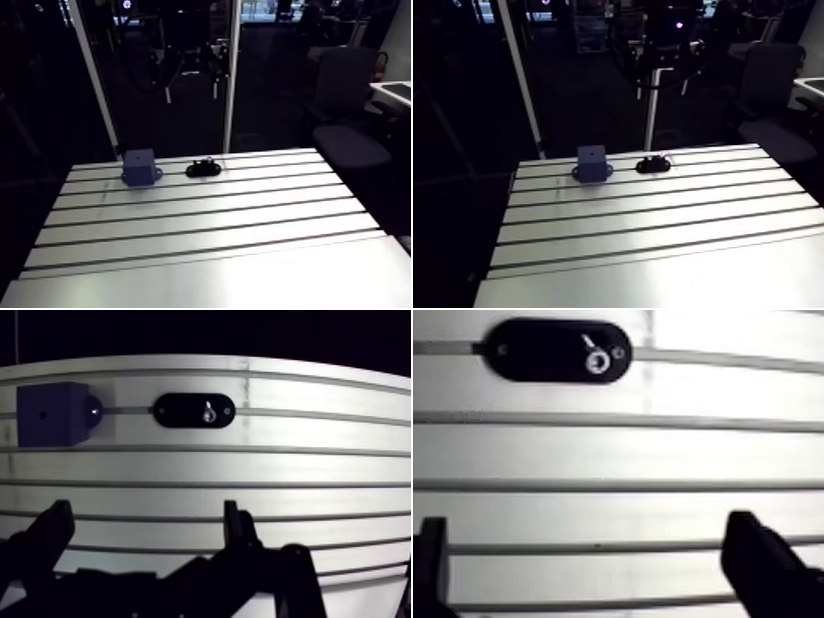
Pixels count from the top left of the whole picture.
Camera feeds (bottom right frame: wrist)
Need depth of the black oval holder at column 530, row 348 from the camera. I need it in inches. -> 15.3 inches
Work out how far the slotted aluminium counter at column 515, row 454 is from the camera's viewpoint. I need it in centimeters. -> 41.4 centimeters
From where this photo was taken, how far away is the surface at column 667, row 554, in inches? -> 18.3 inches
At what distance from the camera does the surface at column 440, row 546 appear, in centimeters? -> 14.0 centimeters
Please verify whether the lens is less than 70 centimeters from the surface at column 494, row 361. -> yes
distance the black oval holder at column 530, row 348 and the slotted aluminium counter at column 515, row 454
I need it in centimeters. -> 7.9 centimeters
